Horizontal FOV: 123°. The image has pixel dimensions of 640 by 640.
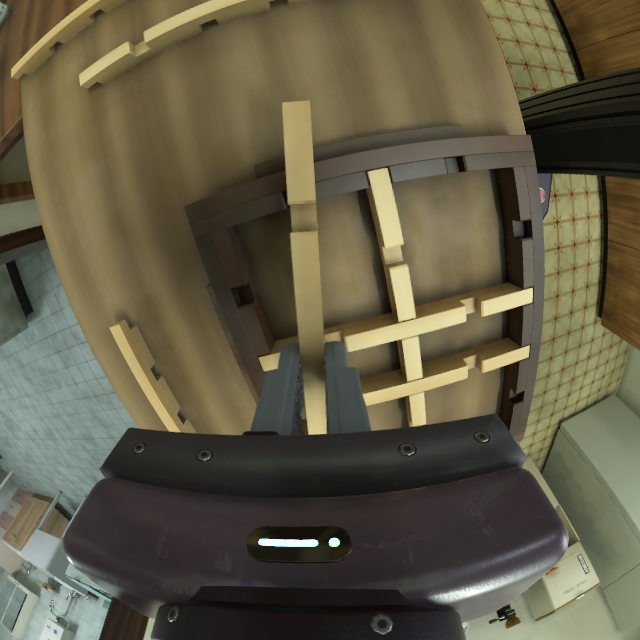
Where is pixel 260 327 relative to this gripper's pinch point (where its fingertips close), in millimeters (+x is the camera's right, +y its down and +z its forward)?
(-35, -16, 29)

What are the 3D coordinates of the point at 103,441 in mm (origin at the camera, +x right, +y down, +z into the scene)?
(-1346, 756, 1407)

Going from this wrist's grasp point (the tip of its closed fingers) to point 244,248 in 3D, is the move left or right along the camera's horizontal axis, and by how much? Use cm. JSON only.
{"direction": "left", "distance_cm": 4.8}

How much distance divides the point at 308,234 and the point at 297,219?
13mm

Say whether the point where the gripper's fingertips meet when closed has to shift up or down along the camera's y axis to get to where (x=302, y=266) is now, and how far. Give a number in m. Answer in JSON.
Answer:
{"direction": "up", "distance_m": 0.045}

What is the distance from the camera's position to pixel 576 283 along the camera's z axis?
103.6cm

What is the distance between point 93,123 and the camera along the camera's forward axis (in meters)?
0.15

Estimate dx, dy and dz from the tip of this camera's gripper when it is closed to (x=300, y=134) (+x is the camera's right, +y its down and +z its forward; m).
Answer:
(-0.005, -0.100, -0.053)

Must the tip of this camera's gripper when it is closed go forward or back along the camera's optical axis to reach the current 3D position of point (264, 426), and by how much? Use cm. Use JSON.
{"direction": "back", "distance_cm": 6.7}

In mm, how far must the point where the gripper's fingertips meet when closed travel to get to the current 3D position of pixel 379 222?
87

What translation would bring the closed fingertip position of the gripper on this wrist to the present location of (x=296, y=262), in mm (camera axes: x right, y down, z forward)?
(-7, -46, -33)

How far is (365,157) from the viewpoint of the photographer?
150mm

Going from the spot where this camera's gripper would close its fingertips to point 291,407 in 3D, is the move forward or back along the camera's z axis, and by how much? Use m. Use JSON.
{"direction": "back", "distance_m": 0.056}

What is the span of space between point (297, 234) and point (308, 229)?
1.1 centimetres

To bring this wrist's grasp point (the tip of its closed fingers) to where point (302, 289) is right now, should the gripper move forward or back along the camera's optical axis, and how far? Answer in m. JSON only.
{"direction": "back", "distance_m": 0.028}

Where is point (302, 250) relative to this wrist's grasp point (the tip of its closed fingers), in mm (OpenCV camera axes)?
(-4, -51, -34)

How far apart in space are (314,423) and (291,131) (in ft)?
0.49

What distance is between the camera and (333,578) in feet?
0.12

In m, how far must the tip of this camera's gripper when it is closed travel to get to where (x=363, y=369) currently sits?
0.08

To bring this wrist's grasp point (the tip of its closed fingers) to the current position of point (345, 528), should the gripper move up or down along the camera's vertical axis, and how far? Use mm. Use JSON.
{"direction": "down", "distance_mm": 18}
